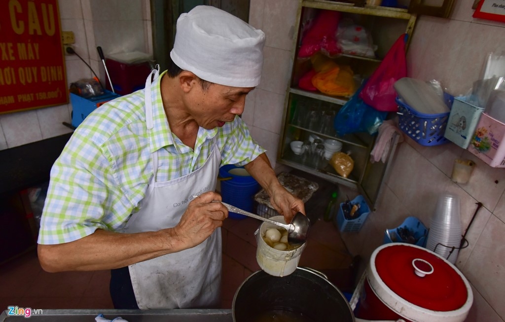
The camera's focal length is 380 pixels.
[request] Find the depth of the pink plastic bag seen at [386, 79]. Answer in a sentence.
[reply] The pink plastic bag seen at [386, 79] has a depth from the camera of 163.2 cm.
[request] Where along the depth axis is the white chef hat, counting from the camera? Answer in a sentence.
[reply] In this image, the depth of the white chef hat is roughly 91.0 cm.
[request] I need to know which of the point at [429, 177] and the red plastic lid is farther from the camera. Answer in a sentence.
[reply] Between the point at [429, 177] and the red plastic lid, the greater distance from the camera belongs to the point at [429, 177].
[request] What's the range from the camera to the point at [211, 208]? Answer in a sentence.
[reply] Measured from the camera, the point at [211, 208] is 96.2 cm away.
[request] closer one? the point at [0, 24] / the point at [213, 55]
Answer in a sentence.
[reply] Comparing the point at [0, 24] with the point at [213, 55], the nearer to the camera is the point at [213, 55].
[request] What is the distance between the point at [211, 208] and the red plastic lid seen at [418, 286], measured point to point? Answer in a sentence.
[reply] The actual distance between the point at [211, 208] and the red plastic lid seen at [418, 286] is close to 60.2 cm.
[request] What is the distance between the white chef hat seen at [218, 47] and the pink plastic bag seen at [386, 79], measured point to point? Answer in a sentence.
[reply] The distance separating the white chef hat seen at [218, 47] and the pink plastic bag seen at [386, 79] is roughly 97.8 cm.
